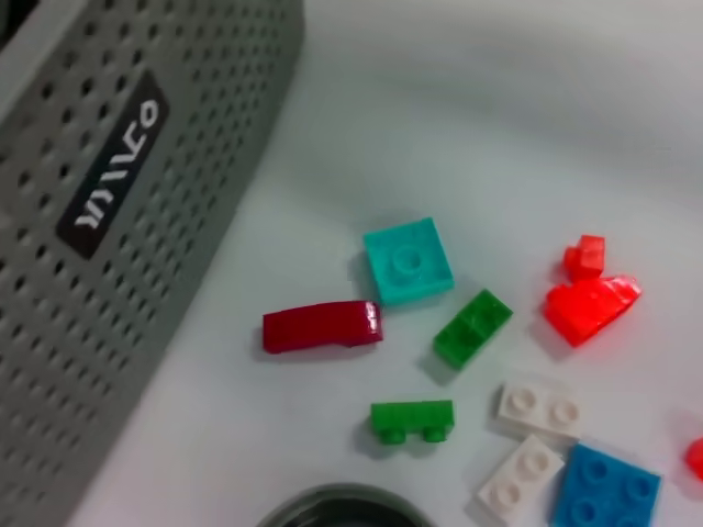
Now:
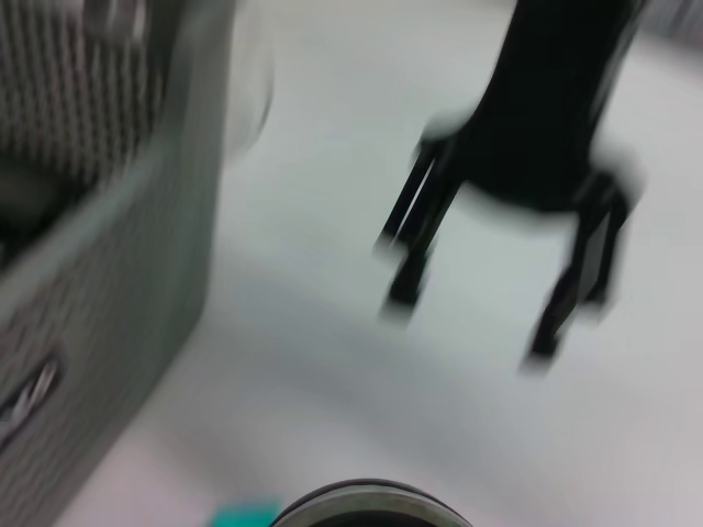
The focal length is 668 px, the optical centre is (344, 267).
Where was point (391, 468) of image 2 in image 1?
[555, 161]
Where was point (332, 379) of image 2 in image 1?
[469, 76]
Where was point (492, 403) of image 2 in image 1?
[672, 68]
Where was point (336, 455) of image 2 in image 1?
[488, 158]
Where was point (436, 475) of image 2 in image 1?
[611, 161]
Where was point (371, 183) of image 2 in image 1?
out of view
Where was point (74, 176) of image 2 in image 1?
out of view
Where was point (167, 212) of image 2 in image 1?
out of view
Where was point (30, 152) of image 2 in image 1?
out of view
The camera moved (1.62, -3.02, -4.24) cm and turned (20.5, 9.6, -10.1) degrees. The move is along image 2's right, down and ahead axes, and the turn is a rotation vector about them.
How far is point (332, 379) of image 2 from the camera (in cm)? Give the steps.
In image 1: (469, 76)
Lens distortion: small
Corrected for the turn = (469, 76) rotated by (-20.5, -9.6, 10.1) degrees = (362, 334)
Shift in y = 334 - 379 = -45 px
Pixels from centre = 334 - 267 = 67 px
Depth = (focal length * move down - pixels from centre * move ahead) / shift = (668 * (-3.02) - 67 * (-4.24)) / (-45) = (-2017.36 - (-284.08)) / (-45) = -1733.28 / (-45) = 38.5 cm
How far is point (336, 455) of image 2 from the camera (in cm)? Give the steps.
In image 1: (488, 158)
Lens distortion: small
Corrected for the turn = (488, 158) rotated by (-20.5, -9.6, 10.1) degrees = (370, 416)
Shift in y = 416 - 455 = -39 px
Pixels from centre = 416 - 267 = 149 px
Depth = (focal length * move down - pixels from centre * move ahead) / shift = (668 * (-3.02) - 149 * (-4.24)) / (-39) = (-2017.36 - (-631.76)) / (-39) = -1385.6 / (-39) = 35.5 cm
